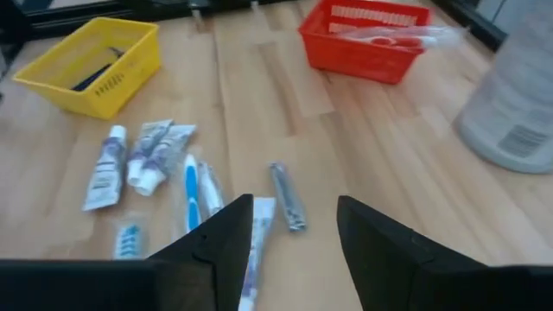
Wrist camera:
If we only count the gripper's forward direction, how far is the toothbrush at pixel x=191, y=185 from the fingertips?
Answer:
14.9 cm.
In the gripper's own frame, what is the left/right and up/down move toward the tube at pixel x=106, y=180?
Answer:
18.1 cm left and 6.5 cm down.
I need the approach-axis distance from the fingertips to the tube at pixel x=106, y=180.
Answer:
15.8 cm.
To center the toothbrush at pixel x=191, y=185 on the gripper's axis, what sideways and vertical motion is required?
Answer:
9.2 cm left and 6.5 cm down.
